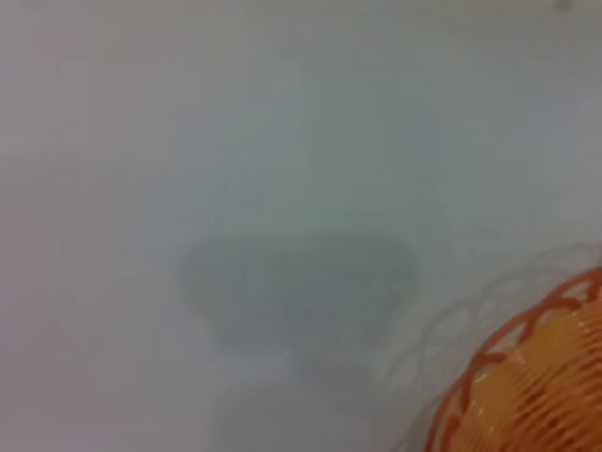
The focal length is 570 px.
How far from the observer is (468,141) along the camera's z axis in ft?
0.977

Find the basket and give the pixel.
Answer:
[541, 386]

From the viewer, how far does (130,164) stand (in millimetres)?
327

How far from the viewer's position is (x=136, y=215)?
1.015 ft

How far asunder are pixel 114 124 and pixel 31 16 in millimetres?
126

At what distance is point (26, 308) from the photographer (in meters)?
0.292

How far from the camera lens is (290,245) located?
0.286 metres

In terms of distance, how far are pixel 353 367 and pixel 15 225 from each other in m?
0.201

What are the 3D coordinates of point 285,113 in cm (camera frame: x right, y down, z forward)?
(-0.5, -6.6, 32.7)

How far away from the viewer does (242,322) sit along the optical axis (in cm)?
27.0

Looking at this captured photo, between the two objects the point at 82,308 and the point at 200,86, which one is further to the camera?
the point at 200,86

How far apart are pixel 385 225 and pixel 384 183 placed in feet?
0.082

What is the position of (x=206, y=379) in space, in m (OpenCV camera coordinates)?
(-0.040, 0.068, 0.260)

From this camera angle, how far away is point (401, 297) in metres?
0.263

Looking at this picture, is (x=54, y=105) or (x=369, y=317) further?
(x=54, y=105)

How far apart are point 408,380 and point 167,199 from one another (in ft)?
0.515

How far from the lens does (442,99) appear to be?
1.029ft

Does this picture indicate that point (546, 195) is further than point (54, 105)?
No
